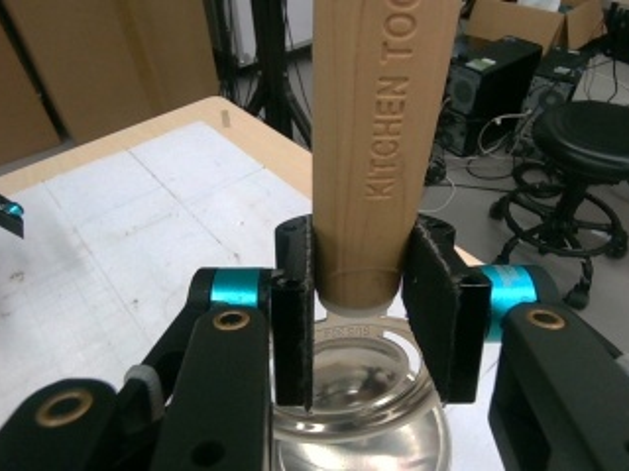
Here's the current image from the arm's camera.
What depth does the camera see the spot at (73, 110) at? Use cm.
around 174.3cm
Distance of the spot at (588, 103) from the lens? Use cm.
around 112.4cm
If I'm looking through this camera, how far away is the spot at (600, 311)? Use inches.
around 47.4in
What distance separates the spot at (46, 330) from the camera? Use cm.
around 43.5cm
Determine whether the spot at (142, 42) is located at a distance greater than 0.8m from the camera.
yes
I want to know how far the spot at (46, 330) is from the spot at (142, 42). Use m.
around 1.675m
